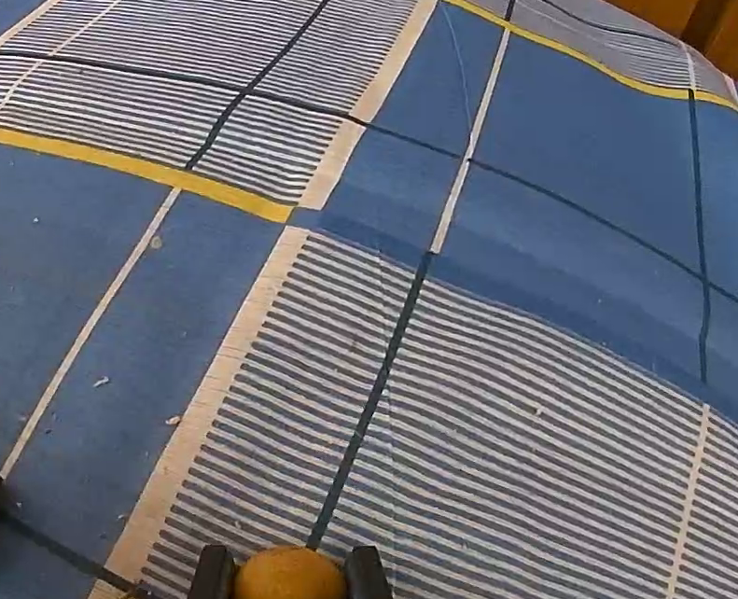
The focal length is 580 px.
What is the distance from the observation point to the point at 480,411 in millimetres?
139

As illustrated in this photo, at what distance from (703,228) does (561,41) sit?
0.370ft

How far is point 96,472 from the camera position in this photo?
0.118 metres

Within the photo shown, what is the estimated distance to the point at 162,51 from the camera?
20.3 centimetres

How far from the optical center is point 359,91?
0.199m

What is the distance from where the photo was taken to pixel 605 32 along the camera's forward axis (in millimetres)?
261

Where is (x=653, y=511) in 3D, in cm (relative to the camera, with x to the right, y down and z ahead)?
(7.8, 5.2, 13.3)

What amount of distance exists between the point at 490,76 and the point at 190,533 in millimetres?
197

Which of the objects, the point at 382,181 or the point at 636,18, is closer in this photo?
the point at 382,181

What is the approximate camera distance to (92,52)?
202 millimetres

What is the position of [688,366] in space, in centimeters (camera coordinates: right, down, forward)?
(10.0, 1.6, 15.8)

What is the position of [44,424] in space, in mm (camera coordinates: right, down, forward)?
(-79, 29, 122)

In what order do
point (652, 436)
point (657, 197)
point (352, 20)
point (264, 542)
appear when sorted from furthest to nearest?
1. point (352, 20)
2. point (657, 197)
3. point (652, 436)
4. point (264, 542)

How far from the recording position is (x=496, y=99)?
208 mm

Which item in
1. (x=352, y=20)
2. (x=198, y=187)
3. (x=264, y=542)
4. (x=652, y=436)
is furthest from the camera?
(x=352, y=20)

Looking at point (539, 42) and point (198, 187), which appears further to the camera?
point (539, 42)

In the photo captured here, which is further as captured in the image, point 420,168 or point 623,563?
point 420,168

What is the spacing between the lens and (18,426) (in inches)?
4.75

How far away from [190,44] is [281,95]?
52mm

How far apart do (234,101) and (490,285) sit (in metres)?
0.106

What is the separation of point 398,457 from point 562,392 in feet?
0.162

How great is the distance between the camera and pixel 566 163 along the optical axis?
0.195m

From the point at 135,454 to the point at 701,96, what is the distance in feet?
0.901
